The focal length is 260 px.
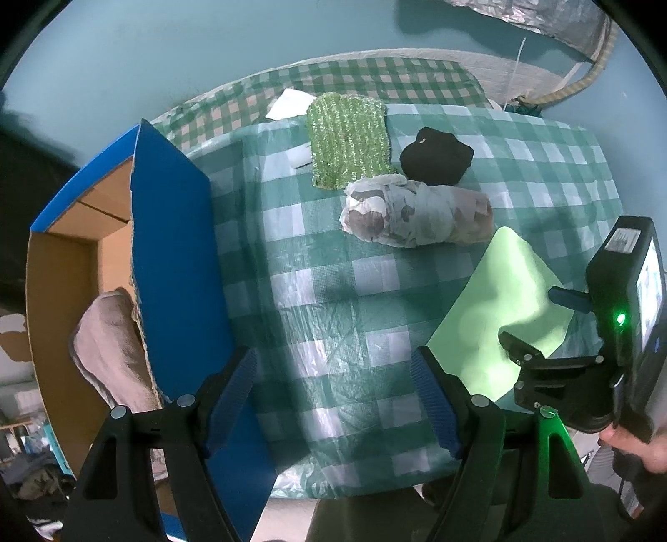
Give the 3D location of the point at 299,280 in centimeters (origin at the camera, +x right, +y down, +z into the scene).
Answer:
(-2.6, 0.0, 20.7)

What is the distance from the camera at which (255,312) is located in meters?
0.206

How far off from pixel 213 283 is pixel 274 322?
0.060 meters

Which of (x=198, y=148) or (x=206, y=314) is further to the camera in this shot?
(x=198, y=148)

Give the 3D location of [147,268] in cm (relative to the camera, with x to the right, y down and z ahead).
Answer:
(-9.9, -0.7, 11.1)

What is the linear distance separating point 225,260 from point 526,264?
28.3 cm

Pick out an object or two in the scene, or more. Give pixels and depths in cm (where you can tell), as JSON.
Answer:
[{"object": "white paper", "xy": [289, 102], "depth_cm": 57.0}, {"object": "beige towel", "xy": [111, 346]}, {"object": "blue cardboard box", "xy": [175, 249], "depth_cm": 14.3}, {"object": "black cloth", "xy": [436, 156], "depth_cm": 17.1}, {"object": "sparkly green knit cloth", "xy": [348, 139], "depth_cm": 19.6}]

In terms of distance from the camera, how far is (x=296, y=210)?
21.3 centimetres

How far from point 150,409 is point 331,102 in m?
0.323

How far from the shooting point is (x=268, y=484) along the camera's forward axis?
162mm

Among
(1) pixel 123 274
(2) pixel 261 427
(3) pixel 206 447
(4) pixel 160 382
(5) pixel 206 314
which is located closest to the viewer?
(3) pixel 206 447

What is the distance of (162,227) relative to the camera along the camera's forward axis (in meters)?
0.133

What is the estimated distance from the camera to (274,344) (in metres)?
0.202

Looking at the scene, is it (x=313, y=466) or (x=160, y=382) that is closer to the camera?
(x=160, y=382)

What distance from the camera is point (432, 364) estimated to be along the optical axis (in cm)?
9.2

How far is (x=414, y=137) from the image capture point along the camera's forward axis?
21.4 centimetres

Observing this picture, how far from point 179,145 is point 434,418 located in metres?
0.870

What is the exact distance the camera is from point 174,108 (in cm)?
56.2
